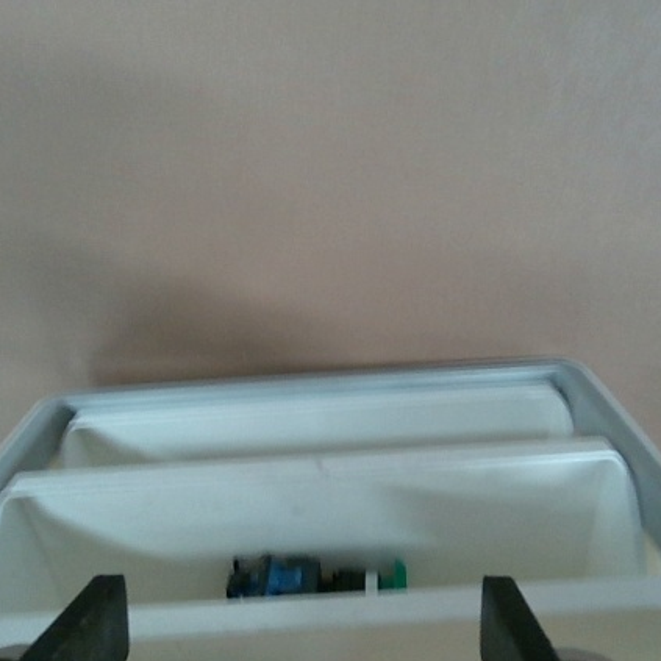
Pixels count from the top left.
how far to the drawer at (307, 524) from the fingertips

Around 0.095m.

